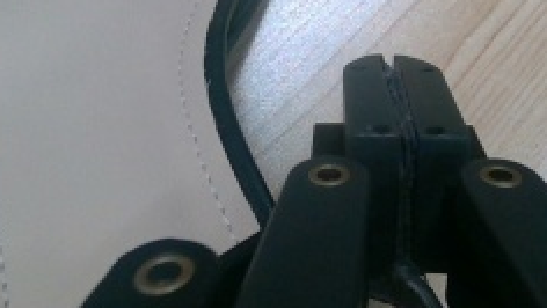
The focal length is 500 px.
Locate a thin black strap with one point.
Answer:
[420, 299]

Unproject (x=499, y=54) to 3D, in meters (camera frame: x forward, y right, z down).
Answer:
(0.132, 0.064, -0.028)

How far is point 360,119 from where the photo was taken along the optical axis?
3.37 inches

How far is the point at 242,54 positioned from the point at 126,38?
0.028 meters

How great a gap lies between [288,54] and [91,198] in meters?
0.058

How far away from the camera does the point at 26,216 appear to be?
4.75 inches

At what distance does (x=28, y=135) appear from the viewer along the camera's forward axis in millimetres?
125

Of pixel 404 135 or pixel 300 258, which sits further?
pixel 404 135

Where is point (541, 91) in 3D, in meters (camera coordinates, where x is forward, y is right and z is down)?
(0.130, 0.075, -0.017)

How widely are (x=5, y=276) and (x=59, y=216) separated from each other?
1.5 centimetres

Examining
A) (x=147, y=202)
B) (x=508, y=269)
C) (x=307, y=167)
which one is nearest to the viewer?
(x=508, y=269)

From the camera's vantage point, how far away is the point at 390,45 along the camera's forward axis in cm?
13.3

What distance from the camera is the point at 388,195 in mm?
82

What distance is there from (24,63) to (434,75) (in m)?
0.091

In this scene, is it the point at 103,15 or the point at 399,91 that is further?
the point at 103,15

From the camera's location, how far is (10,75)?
0.408 feet

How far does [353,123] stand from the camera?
0.278ft

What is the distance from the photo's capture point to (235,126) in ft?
0.399
